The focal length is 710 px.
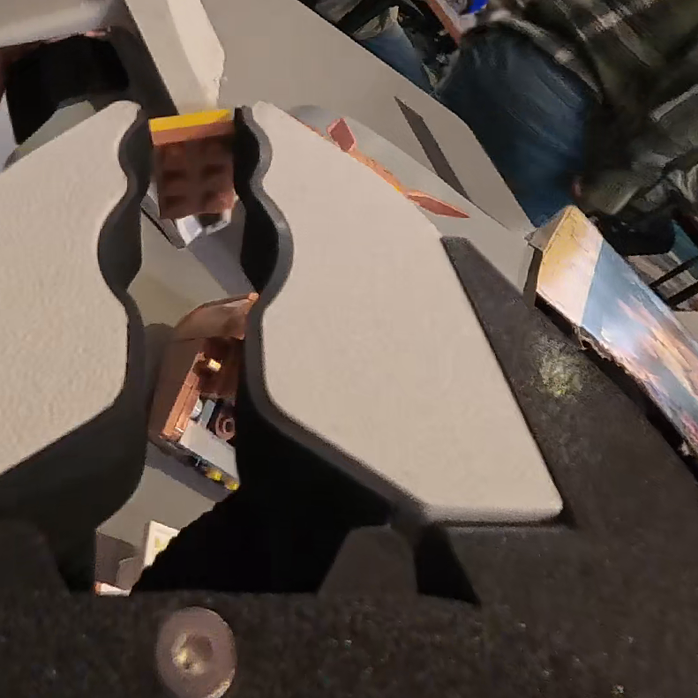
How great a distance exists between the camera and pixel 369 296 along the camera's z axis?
0.09 m

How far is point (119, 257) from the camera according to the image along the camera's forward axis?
0.10 m

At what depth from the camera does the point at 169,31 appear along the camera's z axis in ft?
0.42

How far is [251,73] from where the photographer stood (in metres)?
0.49

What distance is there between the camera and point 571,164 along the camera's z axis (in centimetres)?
125.6

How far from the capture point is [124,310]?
0.264 feet

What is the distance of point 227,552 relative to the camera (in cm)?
22.5

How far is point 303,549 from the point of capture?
0.274 ft

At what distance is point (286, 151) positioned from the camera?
108mm

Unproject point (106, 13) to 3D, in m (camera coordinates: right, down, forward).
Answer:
(-0.050, -0.069, 0.130)
